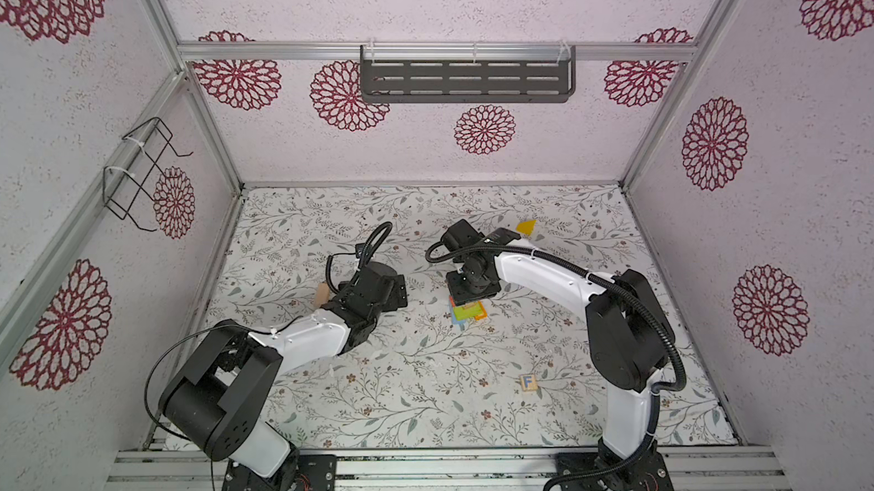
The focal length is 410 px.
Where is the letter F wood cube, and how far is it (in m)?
(528, 383), 0.857 m
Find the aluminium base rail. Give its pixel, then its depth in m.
(392, 477), 0.769 m
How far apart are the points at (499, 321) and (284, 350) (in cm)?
58.5
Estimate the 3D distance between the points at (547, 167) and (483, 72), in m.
0.431
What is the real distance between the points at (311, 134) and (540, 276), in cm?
79.2
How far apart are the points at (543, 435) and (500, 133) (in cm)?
75.8
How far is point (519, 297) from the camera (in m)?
1.002
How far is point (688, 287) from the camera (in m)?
1.032
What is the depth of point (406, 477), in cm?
76.7
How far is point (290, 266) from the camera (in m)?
1.054
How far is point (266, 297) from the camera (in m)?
1.006
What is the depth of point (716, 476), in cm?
77.1
